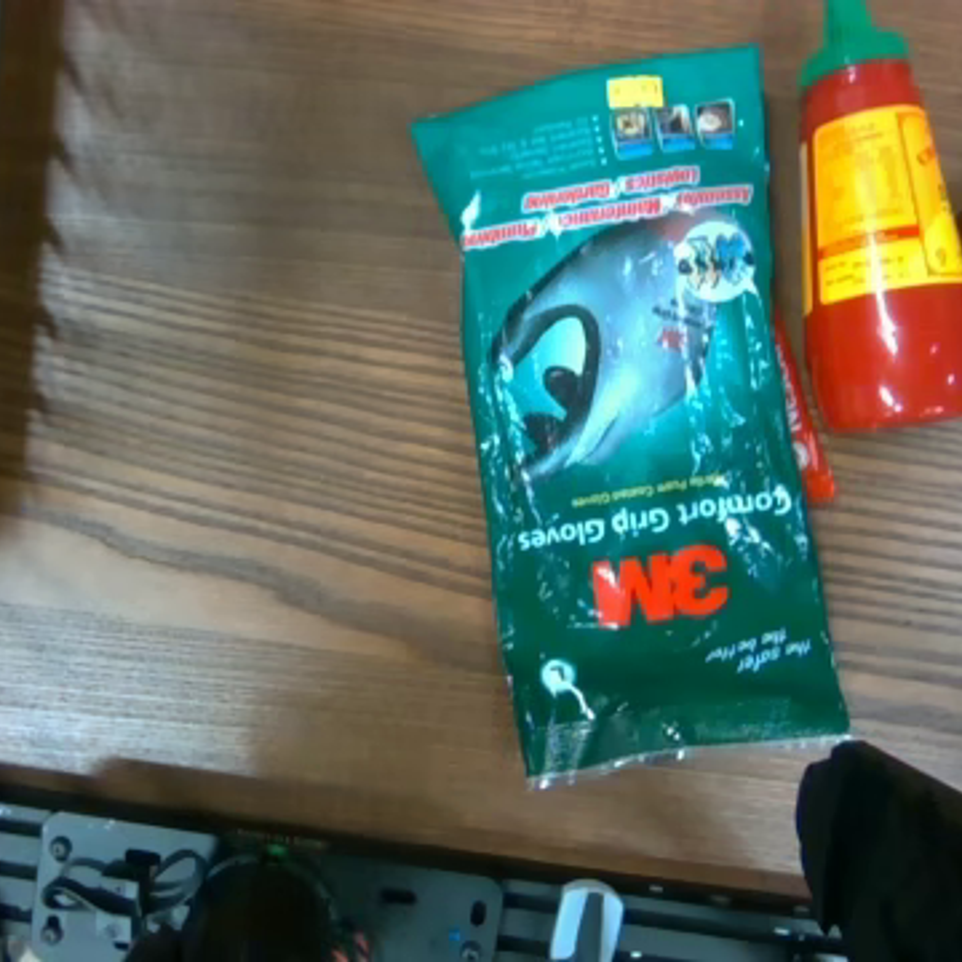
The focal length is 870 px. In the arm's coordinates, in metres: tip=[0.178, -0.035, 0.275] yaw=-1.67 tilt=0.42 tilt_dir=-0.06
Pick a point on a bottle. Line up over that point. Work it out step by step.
Bottle: at (891, 308)
Where the gripper would land: (419, 532)
Gap right in the picture ≈ 0.176 m
Gap up in the picture ≈ 0.091 m
Picture right, in the arm's axes = (cos(yaw), sin(yaw)) = (cos(-1.67), sin(-1.67)) = (-0.099, -0.995)
Picture up, in the arm's axes = (-sin(yaw), cos(yaw)) = (0.995, -0.099)
Move = gap right · picture right + gap up · picture up = 0.176 · (-0.099, -0.995) + 0.091 · (0.995, -0.099) = (0.073, -0.184) m
Goal = tip + move = (0.178, -0.035) + (0.073, -0.184) = (0.251, -0.219) m
Length of the move = √(0.073² + (-0.184)²) = 0.198 m
Already lined up (within 0.02 m)? 0.198 ≥ 0.02, so no
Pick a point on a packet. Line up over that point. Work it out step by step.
Packet: at (599, 172)
Where the gripper would land: (419, 532)
Gap right in the picture ≈ 0.070 m
Gap up in the picture ≈ 0.147 m
Picture right, in the arm's axes = (cos(yaw), sin(yaw)) = (cos(-1.67), sin(-1.67)) = (-0.099, -0.995)
Picture up, in the arm's axes = (-sin(yaw), cos(yaw)) = (0.995, -0.099)
Move = gap right · picture right + gap up · picture up = 0.070 · (-0.099, -0.995) + 0.147 · (0.995, -0.099) = (0.139, -0.084) m
Goal = tip + move = (0.178, -0.035) + (0.139, -0.084) = (0.317, -0.119) m
Length of the move = √(0.139² + (-0.084)²) = 0.162 m
Already lined up (within 0.02 m)? 0.162 ≥ 0.02, so no
